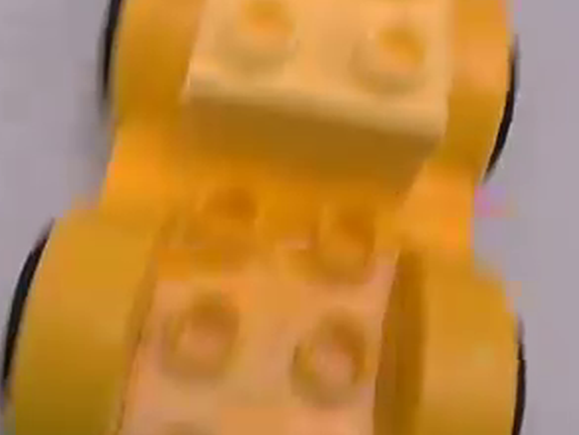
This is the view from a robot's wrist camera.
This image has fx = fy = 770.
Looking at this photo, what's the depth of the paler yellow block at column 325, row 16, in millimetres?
around 99 millimetres

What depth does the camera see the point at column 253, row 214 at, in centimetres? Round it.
around 10 centimetres

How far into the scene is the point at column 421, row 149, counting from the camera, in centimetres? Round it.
around 10 centimetres

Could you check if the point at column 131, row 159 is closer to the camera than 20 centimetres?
yes

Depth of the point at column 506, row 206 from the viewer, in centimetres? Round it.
around 14 centimetres

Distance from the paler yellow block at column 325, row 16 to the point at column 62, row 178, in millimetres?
around 54 millimetres

